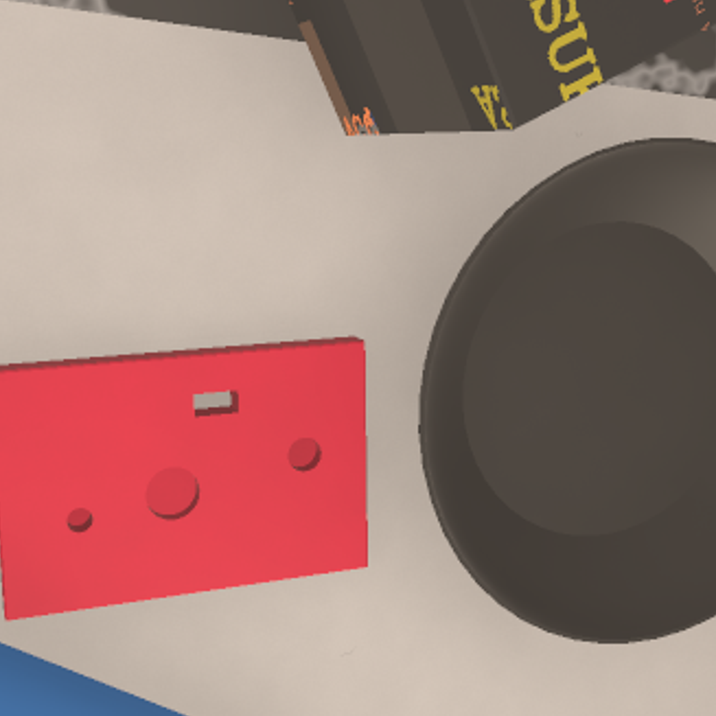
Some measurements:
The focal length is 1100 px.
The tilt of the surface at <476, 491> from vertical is 53 degrees.
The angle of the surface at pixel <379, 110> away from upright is 0 degrees.
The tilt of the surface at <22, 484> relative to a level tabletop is 0 degrees.
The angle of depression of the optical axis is 67 degrees.
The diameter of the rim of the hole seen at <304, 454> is 1 centimetre.
